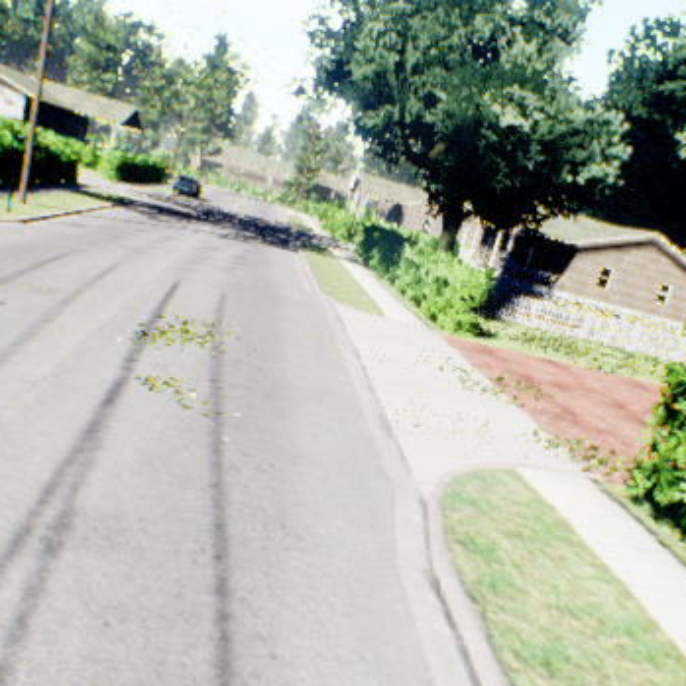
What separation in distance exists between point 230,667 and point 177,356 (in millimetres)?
6852

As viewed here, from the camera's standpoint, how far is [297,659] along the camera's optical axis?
4.46 meters

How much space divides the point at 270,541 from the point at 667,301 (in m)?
45.3

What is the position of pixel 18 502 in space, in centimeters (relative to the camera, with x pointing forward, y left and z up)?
(564, 267, -134)

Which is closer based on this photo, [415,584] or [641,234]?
[415,584]

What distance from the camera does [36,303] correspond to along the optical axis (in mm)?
11672

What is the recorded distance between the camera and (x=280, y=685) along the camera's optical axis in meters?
4.20

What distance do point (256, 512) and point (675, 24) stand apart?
60222 millimetres

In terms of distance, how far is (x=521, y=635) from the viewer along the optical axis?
5036 mm

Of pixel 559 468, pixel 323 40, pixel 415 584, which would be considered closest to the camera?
pixel 415 584

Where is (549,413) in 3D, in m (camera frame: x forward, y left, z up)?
(12.81, -4.39, -1.49)

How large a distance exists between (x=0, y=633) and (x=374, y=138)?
2168cm

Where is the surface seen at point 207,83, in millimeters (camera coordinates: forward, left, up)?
(73227, 14763, 29172)

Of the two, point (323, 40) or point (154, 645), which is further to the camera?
point (323, 40)

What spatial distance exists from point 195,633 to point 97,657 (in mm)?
634

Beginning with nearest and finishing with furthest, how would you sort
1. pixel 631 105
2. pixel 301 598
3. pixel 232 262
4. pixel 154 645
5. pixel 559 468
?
pixel 154 645 < pixel 301 598 < pixel 559 468 < pixel 232 262 < pixel 631 105

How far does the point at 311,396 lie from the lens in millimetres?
10149

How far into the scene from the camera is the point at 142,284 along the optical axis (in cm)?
1550

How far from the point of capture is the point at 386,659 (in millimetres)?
4634

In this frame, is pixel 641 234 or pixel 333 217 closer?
pixel 641 234

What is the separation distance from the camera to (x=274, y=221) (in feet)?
175

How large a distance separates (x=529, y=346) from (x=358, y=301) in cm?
602

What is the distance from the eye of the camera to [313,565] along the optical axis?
222 inches
